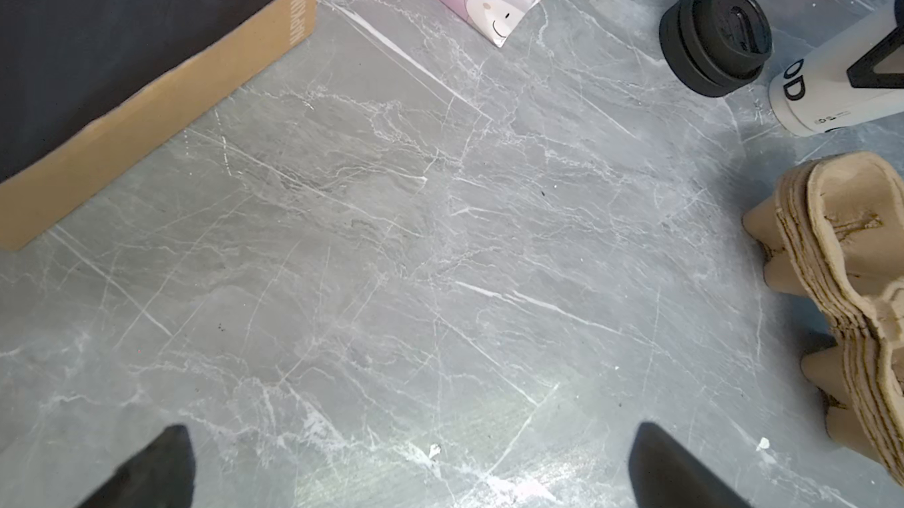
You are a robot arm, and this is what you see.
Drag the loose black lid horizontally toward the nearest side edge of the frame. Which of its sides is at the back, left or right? left
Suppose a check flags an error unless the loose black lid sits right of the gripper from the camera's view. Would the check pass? yes
